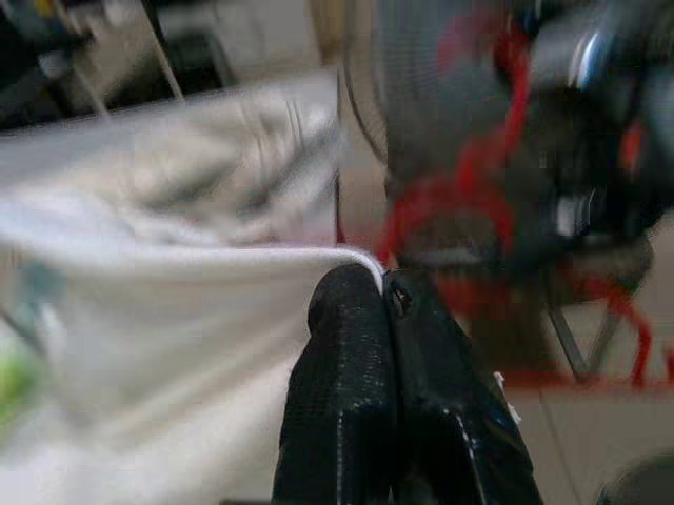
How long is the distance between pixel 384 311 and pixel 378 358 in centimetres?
1.4

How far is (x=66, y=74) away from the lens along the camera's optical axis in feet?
3.461

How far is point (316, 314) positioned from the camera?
0.081m

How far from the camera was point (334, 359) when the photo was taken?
0.207 feet

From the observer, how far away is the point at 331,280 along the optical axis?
3.41 inches

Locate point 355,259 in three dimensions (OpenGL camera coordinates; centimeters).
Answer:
(0.4, -0.2, -9.6)

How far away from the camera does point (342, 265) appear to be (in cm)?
9.5

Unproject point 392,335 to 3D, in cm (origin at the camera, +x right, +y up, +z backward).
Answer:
(0.9, -1.4, -7.1)

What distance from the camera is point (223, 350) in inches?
4.54

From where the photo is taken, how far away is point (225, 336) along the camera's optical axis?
115 millimetres

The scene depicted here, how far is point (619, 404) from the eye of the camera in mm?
901

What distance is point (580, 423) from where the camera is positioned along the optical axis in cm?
88.9

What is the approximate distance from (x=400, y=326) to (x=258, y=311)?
0.049 m

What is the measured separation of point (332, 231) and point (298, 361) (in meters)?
0.312

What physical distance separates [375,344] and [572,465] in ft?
3.257

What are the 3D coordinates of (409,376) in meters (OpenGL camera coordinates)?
(0.010, -0.018, -0.062)

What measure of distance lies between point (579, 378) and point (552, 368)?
5.7 cm
